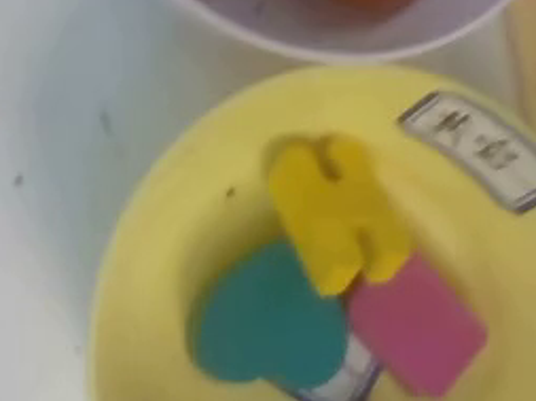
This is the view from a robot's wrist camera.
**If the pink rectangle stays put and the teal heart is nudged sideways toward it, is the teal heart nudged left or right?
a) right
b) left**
a

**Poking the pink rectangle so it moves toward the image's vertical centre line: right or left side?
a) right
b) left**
a

